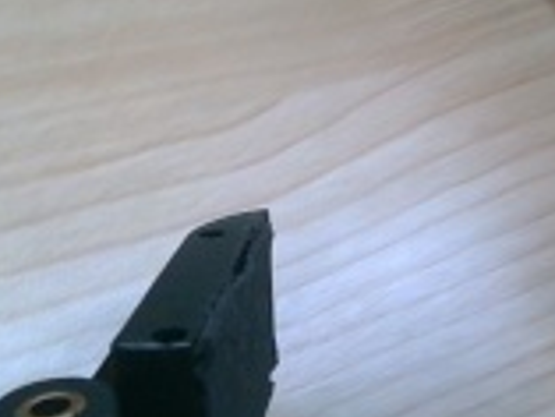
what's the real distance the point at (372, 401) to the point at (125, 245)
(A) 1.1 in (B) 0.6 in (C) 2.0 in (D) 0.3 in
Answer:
(C)
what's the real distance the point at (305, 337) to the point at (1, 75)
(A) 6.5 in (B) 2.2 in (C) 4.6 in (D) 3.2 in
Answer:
(D)
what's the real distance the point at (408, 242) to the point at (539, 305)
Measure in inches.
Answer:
1.0 in
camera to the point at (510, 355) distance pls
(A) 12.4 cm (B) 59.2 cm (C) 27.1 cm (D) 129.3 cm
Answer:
(A)
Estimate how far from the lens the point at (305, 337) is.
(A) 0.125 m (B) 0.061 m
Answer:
(A)
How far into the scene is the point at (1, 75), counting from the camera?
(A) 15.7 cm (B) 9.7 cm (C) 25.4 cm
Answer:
(A)
